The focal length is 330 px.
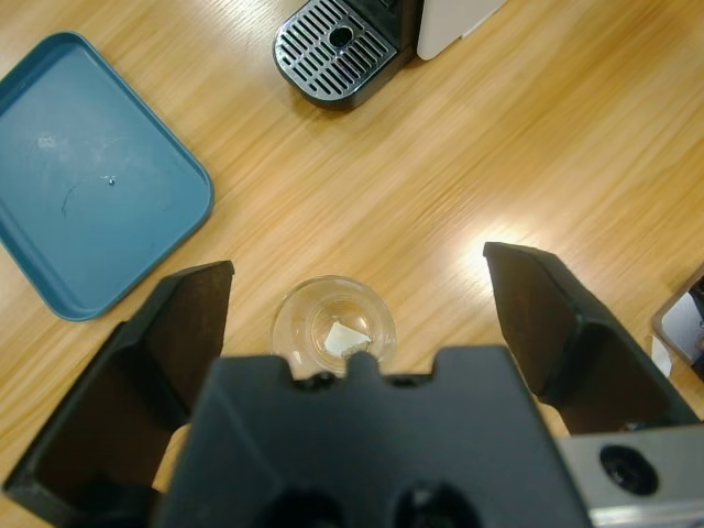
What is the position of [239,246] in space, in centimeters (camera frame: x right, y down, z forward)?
(-9.8, -3.1, 26.7)

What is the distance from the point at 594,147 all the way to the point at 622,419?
27.4 cm

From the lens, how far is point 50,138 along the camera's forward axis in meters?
0.28

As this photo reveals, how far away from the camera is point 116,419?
6.9cm

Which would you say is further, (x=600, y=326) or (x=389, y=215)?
(x=389, y=215)

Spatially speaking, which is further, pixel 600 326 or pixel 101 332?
pixel 101 332

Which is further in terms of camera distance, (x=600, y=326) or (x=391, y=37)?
(x=391, y=37)

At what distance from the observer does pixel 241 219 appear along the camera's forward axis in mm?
269

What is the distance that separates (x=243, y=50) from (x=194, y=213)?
0.15 m

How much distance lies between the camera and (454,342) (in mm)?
255

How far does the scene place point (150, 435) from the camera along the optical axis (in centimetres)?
7.8

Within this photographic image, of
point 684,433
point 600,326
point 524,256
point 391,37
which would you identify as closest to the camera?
point 684,433

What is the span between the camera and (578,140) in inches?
10.34

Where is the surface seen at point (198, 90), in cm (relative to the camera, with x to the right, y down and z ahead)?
(-13.8, -16.7, 27.9)

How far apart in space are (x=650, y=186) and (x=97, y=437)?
0.36m

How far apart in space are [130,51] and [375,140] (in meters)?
0.23

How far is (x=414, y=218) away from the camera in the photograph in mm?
263

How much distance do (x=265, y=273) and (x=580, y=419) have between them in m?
0.23

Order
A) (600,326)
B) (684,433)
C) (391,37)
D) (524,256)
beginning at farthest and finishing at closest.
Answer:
(391,37) > (524,256) > (600,326) > (684,433)

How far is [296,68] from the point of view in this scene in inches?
9.87

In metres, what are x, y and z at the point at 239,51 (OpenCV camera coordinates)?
(-0.104, -0.202, 0.280)

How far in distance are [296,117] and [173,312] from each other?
0.789ft

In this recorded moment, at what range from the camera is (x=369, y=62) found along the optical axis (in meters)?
0.25
